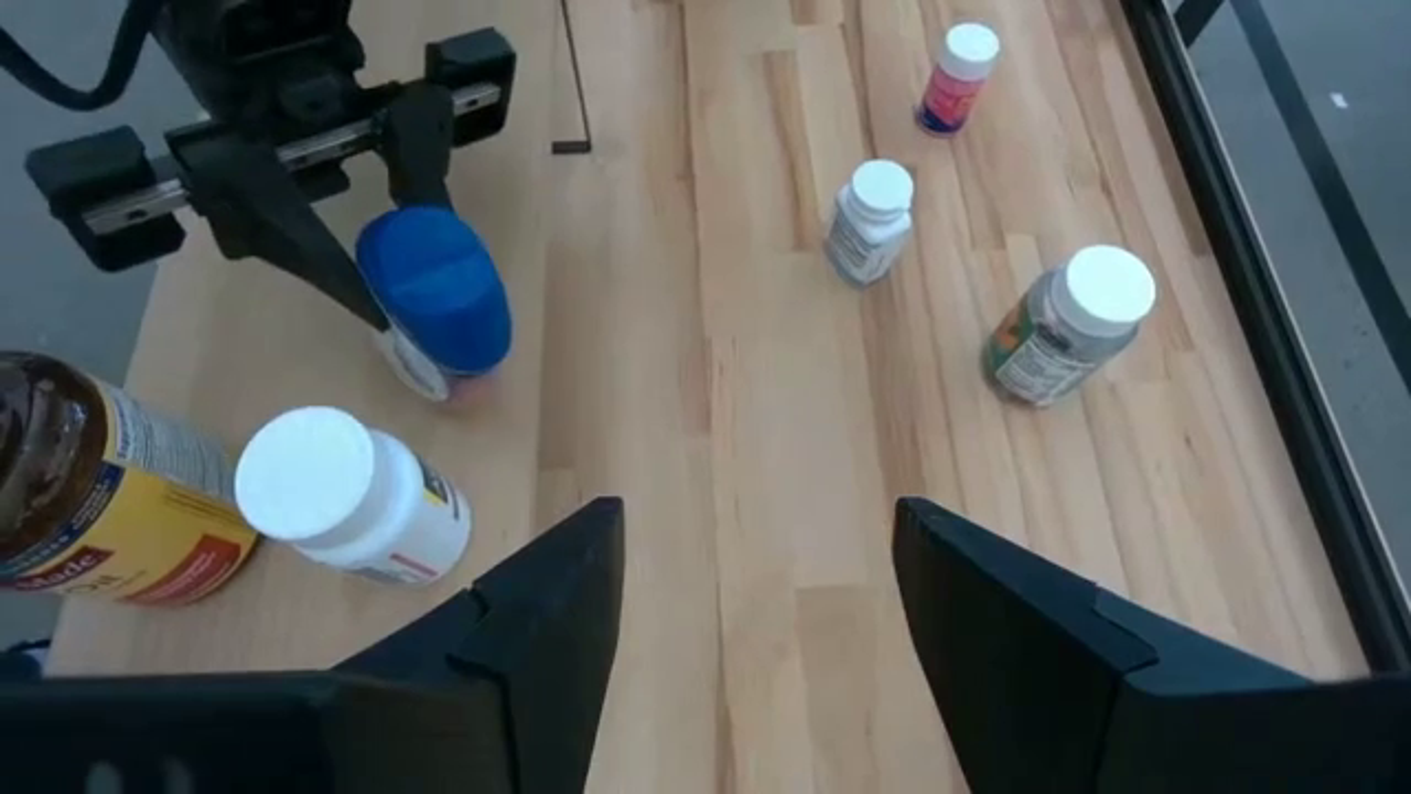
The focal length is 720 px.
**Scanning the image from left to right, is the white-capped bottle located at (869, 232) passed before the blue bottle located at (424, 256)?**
no

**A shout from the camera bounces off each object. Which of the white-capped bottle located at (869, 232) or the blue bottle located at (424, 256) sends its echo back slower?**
the white-capped bottle

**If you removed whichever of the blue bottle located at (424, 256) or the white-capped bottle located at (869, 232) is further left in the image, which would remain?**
the white-capped bottle

